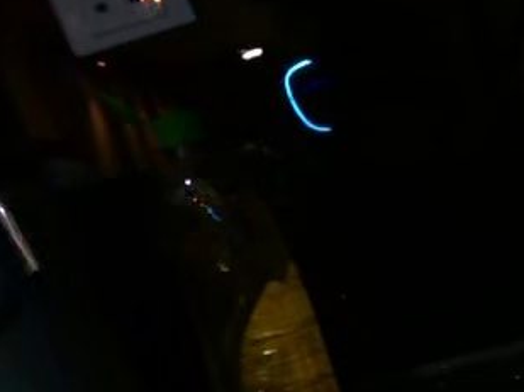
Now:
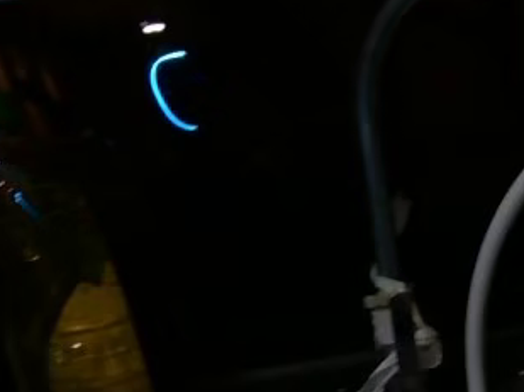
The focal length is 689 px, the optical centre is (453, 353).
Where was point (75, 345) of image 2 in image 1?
[266, 351]
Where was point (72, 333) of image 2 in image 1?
[261, 340]
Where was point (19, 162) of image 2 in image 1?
[208, 177]
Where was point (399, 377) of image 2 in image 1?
out of view
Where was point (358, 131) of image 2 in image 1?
out of view
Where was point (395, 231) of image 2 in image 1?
out of view
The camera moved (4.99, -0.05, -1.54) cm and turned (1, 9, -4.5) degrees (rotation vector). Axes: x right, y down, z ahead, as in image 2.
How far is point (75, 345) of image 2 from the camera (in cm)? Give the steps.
Match in image 1: (266, 351)
Lens distortion: small
With the camera's turn undone = (266, 351) rotated by (-1, -9, 4.5) degrees = (144, 343)
Disparity in x = 144 − 75 = 69 px
Pixels from centre = 144 − 453 = -309 px
Depth = (focal length × move right − pixels from centre × move ahead) ÷ disparity = (689 × 4.99 − (-309) × (-1.54)) ÷ 69 = (3438.11 − 475.86) ÷ 69 = 2962.25 ÷ 69 = 42.9 cm
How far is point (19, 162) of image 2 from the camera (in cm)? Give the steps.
Match in image 1: (208, 177)
Lens distortion: small
With the camera's turn undone = (208, 177) rotated by (-1, -9, 4.5) degrees = (95, 153)
Disparity in x = 95 − 19 = 76 px
Pixels from centre = 95 − 453 = -358 px
Depth = (focal length × move right − pixels from centre × move ahead) ÷ disparity = (689 × 4.99 − (-358) × (-1.54)) ÷ 76 = (3438.11 − 551.32) ÷ 76 = 2886.79 ÷ 76 = 38.0 cm
